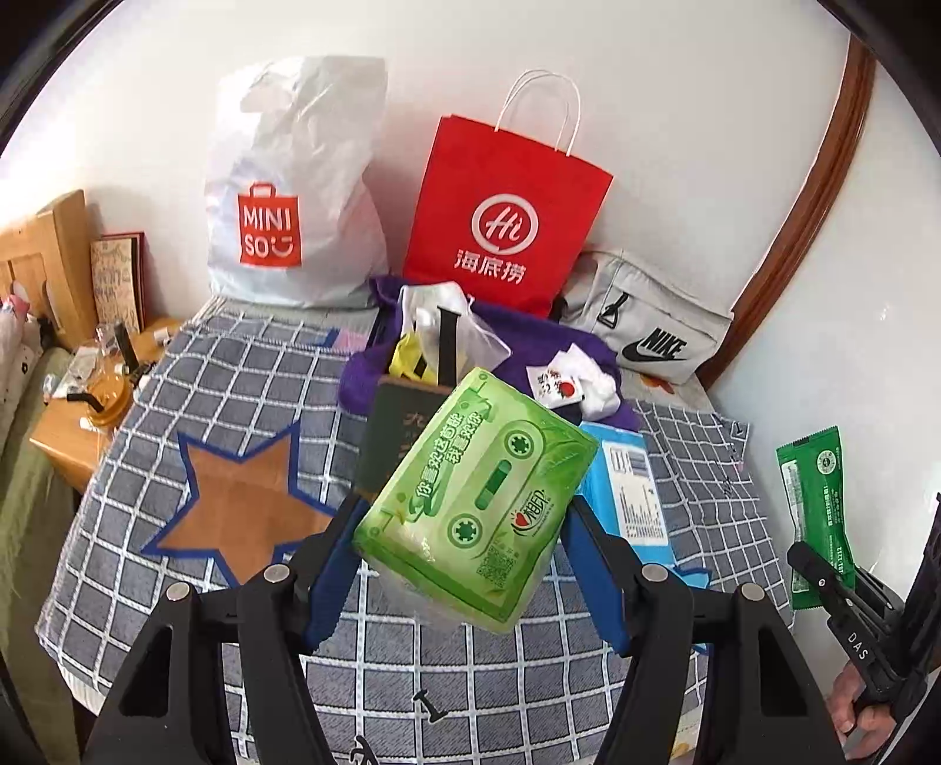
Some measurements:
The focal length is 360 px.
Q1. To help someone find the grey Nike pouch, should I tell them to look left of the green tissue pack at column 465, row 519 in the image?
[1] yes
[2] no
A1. [2] no

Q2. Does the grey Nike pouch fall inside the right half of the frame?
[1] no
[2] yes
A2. [2] yes

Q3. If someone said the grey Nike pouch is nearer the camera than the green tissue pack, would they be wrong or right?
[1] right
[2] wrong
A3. [2] wrong

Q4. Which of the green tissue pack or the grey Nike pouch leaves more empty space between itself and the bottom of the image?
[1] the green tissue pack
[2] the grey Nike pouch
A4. [2] the grey Nike pouch

